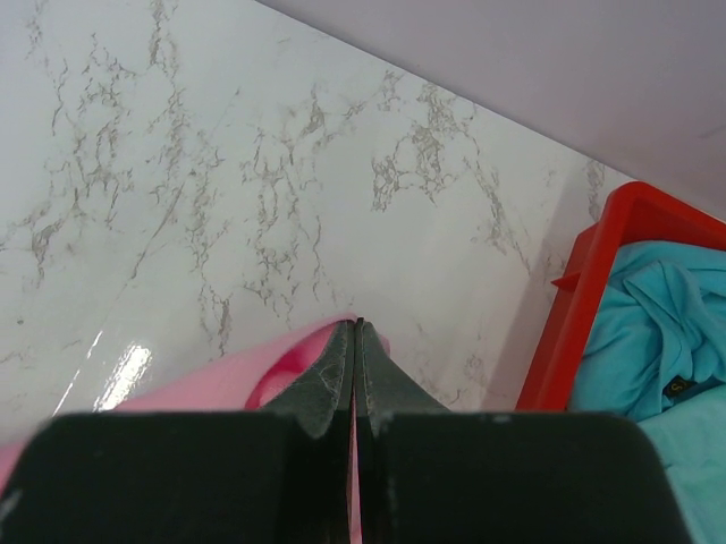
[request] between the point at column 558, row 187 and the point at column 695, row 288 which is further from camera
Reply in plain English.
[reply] The farther one is the point at column 558, row 187.
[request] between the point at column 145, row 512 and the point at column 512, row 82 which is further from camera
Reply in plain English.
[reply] The farther one is the point at column 512, row 82.
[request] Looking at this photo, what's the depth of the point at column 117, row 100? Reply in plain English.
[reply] I'd say 36.4 cm.
